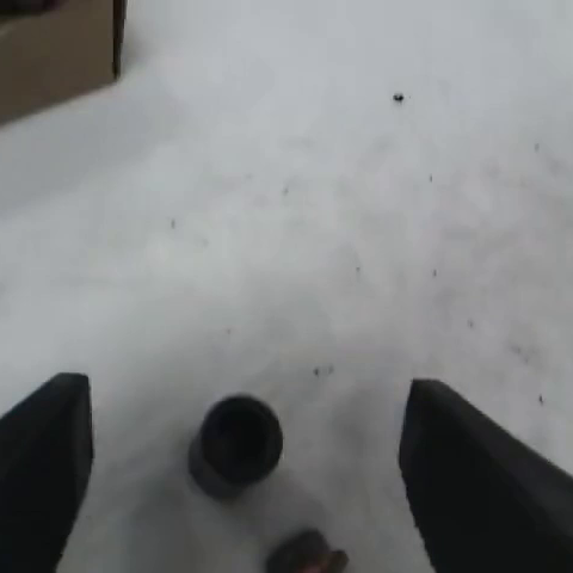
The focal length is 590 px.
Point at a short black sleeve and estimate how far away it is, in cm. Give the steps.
Pixel: (235, 444)
Endpoints: (205, 418), (265, 478)
Span in the image = √((265 - 205)² + (478 - 418)²) = 85 px
Actual span ≈ 1.7 cm
Depth = focal length × actual span / span in the image = 590 × 1.7 / 85 = 11.8 cm
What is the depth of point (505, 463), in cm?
8.5
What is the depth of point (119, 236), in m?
0.171
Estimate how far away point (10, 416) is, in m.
0.096
